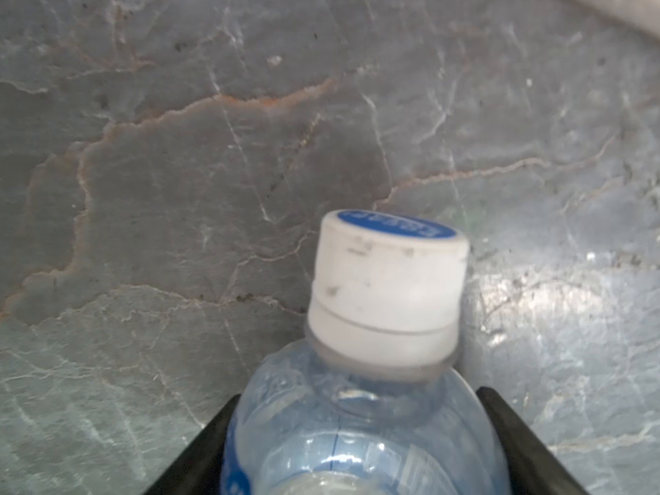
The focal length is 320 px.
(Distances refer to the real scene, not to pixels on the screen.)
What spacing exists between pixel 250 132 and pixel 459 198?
0.06m

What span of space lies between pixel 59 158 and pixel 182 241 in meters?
0.04

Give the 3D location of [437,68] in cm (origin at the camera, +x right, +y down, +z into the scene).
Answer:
(2.9, -4.6, 8.3)

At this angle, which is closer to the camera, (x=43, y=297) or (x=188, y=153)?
(x=188, y=153)

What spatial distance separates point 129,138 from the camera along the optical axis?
0.10 m

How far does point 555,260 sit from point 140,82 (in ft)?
0.43

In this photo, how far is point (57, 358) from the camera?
0.424 feet

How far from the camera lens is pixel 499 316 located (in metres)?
0.10

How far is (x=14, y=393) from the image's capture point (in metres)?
0.14

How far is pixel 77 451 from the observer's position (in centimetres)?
14.0

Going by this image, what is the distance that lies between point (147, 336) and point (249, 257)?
47 millimetres

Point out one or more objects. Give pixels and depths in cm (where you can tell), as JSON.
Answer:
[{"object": "floor", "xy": [101, 156], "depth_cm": 10.6}, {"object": "white cap", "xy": [388, 286]}, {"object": "blue-label bottle", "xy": [367, 460]}]

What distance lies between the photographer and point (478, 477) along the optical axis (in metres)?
0.06

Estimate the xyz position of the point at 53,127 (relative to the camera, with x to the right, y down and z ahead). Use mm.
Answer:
(-83, -34, 106)

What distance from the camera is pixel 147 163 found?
0.341 ft

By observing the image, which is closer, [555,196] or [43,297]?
[555,196]

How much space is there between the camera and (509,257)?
0.09 meters
